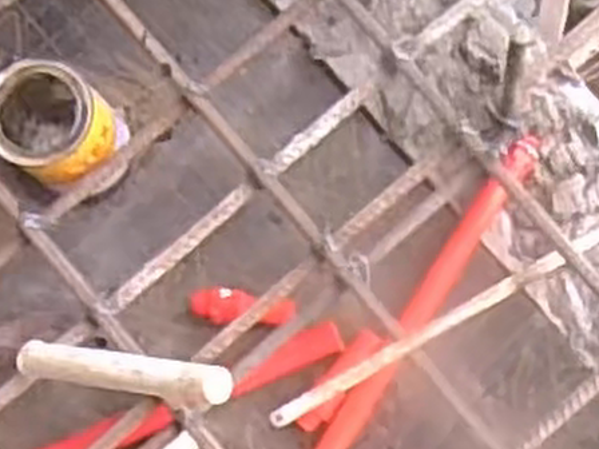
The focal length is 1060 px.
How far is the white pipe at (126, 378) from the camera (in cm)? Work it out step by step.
Opposite edges: (16, 360), (231, 392)
True size ~ 15.1 cm
Size in pixels = sqrt((231 - 16)**2 + (392 - 360)**2) = 217 px
Depth = focal length * true size / size in pixels = 1060 * 15.1 / 217 = 73.8 cm
